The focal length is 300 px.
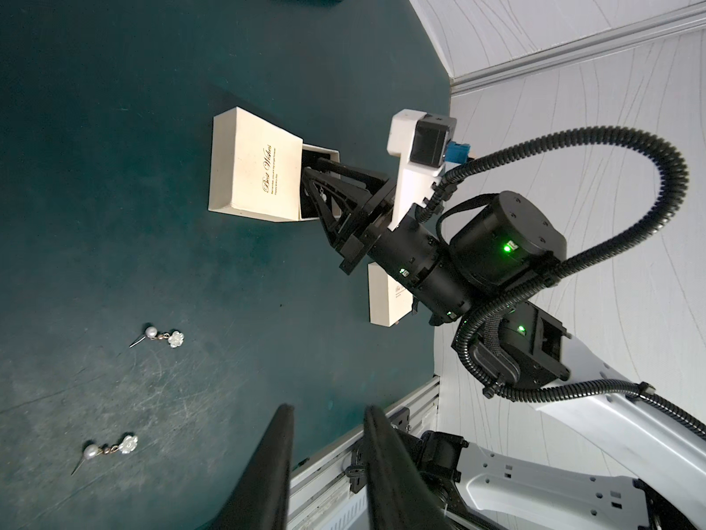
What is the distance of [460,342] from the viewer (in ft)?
0.87

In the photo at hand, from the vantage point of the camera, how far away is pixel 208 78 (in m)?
0.24

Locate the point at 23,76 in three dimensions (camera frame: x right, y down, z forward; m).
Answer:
(-0.188, -0.101, 0.152)

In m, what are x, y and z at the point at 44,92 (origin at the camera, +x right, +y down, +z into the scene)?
(-0.184, -0.096, 0.160)

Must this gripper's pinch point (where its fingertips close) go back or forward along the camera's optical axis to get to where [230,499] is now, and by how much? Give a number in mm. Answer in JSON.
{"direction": "back", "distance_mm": 35}

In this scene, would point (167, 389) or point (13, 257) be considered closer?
point (13, 257)

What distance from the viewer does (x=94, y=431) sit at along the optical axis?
0.632ft

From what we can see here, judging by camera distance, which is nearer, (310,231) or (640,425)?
(640,425)

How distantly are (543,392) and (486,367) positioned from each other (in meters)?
0.05

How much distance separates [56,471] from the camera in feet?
0.58

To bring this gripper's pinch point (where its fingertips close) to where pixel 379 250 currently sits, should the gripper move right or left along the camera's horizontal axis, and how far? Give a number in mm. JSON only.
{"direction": "right", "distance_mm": 30}

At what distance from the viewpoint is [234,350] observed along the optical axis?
28.0 centimetres

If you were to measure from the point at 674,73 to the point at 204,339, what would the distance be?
90.6 cm

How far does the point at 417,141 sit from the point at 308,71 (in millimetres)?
206

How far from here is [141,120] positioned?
20.3 cm

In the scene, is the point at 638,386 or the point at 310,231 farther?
the point at 310,231

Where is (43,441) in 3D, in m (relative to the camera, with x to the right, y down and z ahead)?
(-0.191, 0.102, 0.172)

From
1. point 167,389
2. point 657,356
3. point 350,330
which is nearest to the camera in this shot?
point 167,389

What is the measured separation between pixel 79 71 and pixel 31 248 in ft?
0.35

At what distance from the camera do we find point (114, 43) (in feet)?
0.61

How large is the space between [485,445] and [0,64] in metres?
0.92

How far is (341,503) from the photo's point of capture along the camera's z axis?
44.6cm

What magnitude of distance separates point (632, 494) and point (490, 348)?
27.4 cm

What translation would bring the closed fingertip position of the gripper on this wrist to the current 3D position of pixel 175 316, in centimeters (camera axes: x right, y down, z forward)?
(-13.8, -0.9, 13.6)

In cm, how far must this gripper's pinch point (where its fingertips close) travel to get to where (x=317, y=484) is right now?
38.0

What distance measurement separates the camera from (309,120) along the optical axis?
34.6cm

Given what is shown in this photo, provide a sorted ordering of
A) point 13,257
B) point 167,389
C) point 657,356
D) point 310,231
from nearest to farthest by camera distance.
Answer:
point 13,257, point 167,389, point 310,231, point 657,356
